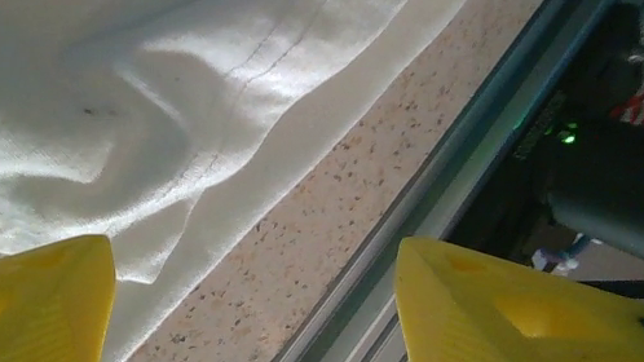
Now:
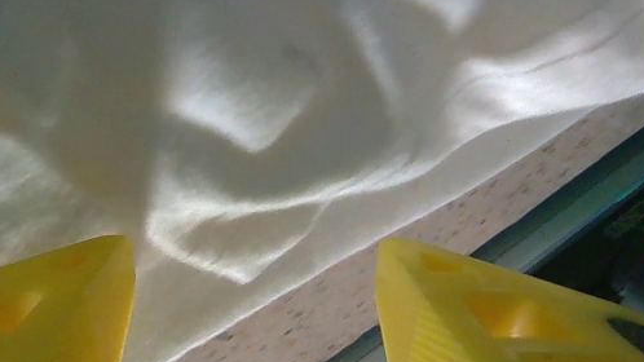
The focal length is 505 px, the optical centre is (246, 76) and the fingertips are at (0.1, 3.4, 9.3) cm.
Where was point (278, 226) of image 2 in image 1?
[154, 230]
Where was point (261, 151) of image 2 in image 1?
[96, 180]
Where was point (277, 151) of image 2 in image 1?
[108, 177]
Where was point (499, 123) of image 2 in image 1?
[287, 106]
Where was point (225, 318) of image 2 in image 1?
[150, 318]
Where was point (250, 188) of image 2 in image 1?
[96, 209]
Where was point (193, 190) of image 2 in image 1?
[56, 221]
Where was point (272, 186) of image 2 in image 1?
[116, 202]
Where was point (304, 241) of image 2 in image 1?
[185, 237]
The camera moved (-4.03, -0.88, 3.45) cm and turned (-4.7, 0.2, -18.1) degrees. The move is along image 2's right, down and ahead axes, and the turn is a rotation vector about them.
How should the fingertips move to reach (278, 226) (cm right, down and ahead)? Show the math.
Same point in image 1: (154, 230)
Lens distortion: small
Corrected for the turn = (154, 230) rotated by (4.7, -0.2, 18.1) degrees = (118, 151)
Parallax in x = 118 - 278 = -160 px
Pixels from centre = 118 - 246 = -128 px
Depth = (focal length · move right - pixels from centre · move ahead) / parallax = (505 · (-4.03) - (-128) · 3.45) / (-160) = (-2035.15 - (-441.6)) / (-160) = -1593.55 / (-160) = 10.0 cm
Right of the camera = (x - centre x) · depth / focal length = (278 - 246) · 10.0 / 505 = 0.6 cm
Down from the camera = (y - centre y) · depth / focal length = (226 - 76) · 10.0 / 505 = 3.0 cm
Offset = (right, down, depth) - fingertips = (0.6, 3.0, 10.0) - (0.1, 3.4, 9.3) = (0.5, -0.4, 0.7) cm
Between the fingers? maybe
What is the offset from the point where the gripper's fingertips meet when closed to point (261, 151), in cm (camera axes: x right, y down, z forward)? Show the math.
Same point in image 1: (96, 180)
Lens distortion: small
Corrected for the turn = (96, 180) rotated by (4.7, -0.2, 18.1) degrees = (77, 87)
Parallax in x = 77 - 261 = -184 px
Pixels from centre = 77 - 246 = -169 px
Depth = (focal length · move right - pixels from centre · move ahead) / parallax = (505 · (-4.03) - (-169) · 3.45) / (-184) = (-2035.15 - (-583.05)) / (-184) = -1452.1 / (-184) = 7.9 cm
Right of the camera = (x - centre x) · depth / focal length = (261 - 246) · 7.9 / 505 = 0.2 cm
Down from the camera = (y - centre y) · depth / focal length = (151 - 76) · 7.9 / 505 = 1.2 cm
Offset = (right, down, depth) - fingertips = (0.2, 1.2, 7.9) - (0.1, 3.4, 9.3) = (0.1, -2.2, -1.4) cm
Between the fingers? no
